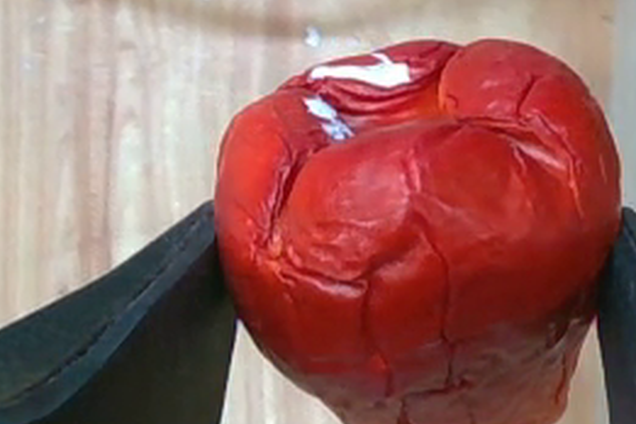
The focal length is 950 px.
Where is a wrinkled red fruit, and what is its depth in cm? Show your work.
Position in the image: (415, 201)
Edges: (290, 377), (588, 93)
Size in pixels = √((588 − 290)² + (377 − 93)²) = 412 px
Physical size ≈ 5.3 cm
Distance = focal length × physical size ÷ size in pixels = 950 × 5.3 ÷ 412 = 12.2 cm
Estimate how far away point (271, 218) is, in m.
0.116
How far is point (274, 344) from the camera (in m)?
0.119
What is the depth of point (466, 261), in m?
0.112
